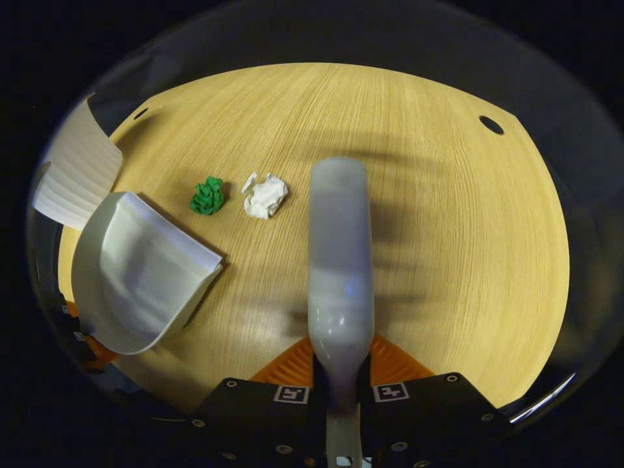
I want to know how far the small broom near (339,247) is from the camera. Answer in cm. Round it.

It's roughly 11 cm from the lens.

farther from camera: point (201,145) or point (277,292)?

Point (201,145) is the more distant one.

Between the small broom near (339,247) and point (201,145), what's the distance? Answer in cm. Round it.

Looks like 27 cm.

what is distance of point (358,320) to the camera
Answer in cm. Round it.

10 cm or so.

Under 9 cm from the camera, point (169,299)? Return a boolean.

false

